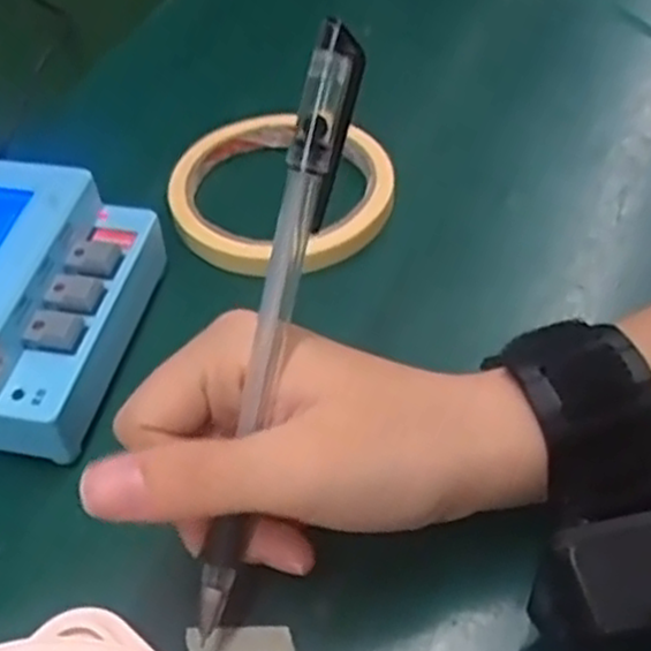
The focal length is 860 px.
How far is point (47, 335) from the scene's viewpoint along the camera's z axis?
282 mm

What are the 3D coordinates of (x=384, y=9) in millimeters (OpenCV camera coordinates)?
(48, -260, 724)

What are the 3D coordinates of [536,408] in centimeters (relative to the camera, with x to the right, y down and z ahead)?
(5.7, 2.2, 23.1)

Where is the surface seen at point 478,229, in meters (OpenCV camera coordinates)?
(0.062, -0.039, 0.353)

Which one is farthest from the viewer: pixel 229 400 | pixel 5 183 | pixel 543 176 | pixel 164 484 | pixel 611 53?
pixel 611 53

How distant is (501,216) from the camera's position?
14.02 inches

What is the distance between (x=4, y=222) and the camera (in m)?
0.309

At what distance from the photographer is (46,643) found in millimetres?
196

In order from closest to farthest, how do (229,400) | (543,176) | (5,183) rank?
(229,400), (5,183), (543,176)

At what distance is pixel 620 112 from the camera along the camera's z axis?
40.5 centimetres

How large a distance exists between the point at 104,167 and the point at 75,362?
49.3 centimetres

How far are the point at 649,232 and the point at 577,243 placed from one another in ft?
0.111

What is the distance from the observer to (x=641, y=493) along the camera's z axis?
0.243 metres

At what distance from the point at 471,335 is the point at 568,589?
14.1 centimetres

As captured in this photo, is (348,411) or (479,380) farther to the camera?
(479,380)

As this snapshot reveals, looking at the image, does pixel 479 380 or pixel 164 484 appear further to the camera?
pixel 479 380

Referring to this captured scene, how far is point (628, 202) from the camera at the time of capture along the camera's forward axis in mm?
365

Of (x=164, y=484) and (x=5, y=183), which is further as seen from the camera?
(x=5, y=183)

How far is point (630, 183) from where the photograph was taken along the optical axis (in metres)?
0.371

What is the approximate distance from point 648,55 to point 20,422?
1.138 ft

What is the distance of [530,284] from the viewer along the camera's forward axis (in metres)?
0.338

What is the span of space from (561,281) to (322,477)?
0.169 m

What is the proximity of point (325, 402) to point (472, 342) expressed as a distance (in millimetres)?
132
